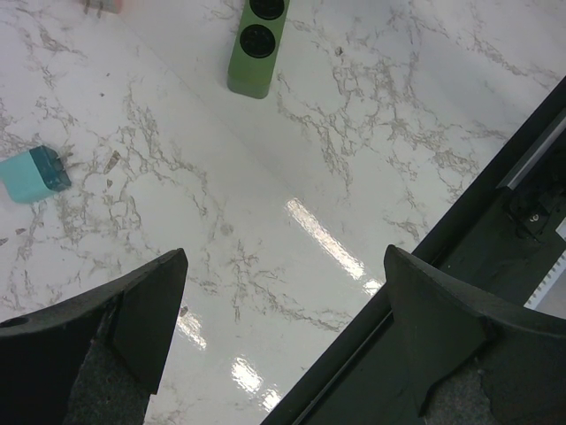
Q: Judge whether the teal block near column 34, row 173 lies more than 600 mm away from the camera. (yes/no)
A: No
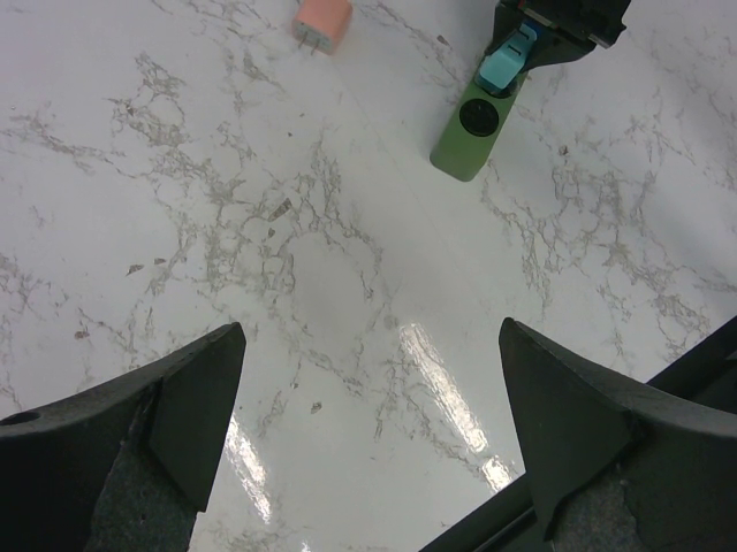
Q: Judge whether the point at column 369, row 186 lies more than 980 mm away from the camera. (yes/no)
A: No
